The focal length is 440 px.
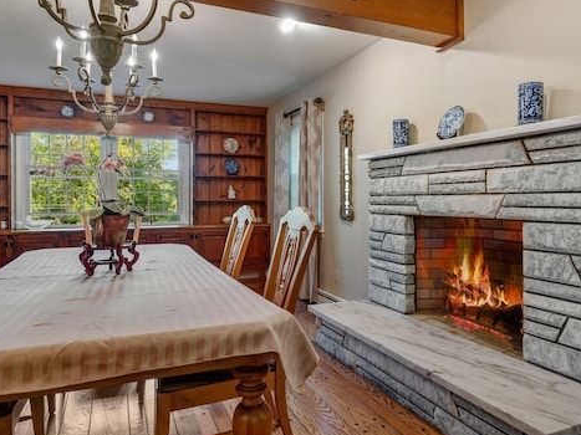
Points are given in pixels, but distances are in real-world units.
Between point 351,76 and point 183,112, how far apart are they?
2836mm

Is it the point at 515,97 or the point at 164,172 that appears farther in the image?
the point at 164,172

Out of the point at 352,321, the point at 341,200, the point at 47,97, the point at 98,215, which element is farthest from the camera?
the point at 47,97

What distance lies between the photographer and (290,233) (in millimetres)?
2181

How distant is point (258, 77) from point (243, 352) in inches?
155

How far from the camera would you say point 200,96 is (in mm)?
5652

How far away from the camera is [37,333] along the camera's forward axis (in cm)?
118

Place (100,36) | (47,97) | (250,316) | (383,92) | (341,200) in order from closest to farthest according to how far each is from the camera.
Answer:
1. (250,316)
2. (100,36)
3. (383,92)
4. (341,200)
5. (47,97)

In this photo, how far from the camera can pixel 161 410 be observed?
152cm

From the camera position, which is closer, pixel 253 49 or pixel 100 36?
pixel 100 36

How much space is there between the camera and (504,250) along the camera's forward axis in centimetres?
278

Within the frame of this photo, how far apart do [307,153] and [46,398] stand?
10.4 ft

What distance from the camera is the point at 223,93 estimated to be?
5.48 metres

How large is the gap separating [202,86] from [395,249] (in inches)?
126

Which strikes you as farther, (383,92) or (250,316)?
(383,92)

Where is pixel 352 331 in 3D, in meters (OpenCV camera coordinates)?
(0.40, 0.72, 2.78)

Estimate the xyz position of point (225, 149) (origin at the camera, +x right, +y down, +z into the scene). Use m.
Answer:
(-0.89, -0.95, 6.15)

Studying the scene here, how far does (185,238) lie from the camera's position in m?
5.65

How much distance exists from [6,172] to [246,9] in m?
4.32

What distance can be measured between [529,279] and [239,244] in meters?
1.68

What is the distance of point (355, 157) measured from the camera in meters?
3.88

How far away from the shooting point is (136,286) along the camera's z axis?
183 centimetres

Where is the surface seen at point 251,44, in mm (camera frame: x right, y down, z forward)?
(-315, -1445, 3614)
